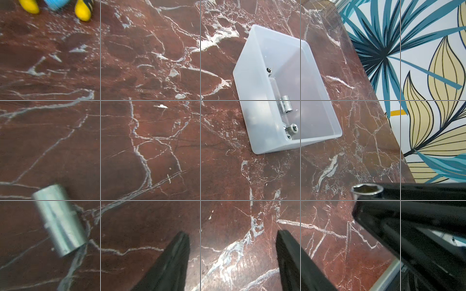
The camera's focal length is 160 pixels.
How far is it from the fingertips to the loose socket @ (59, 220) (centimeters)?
12.7 centimetres

